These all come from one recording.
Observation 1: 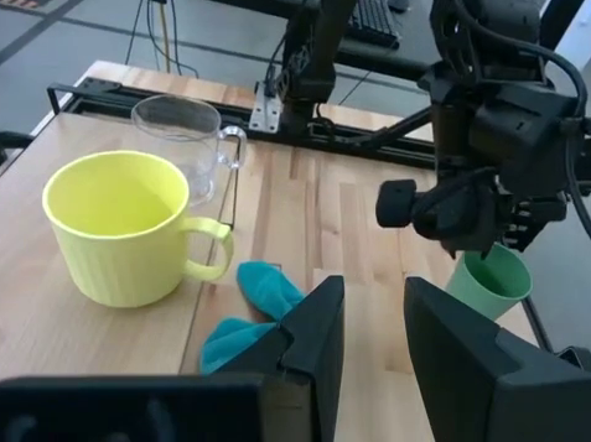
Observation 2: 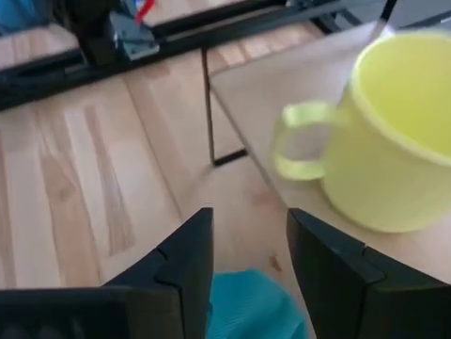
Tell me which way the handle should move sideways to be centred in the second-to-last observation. Right.
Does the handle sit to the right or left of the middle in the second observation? Right.
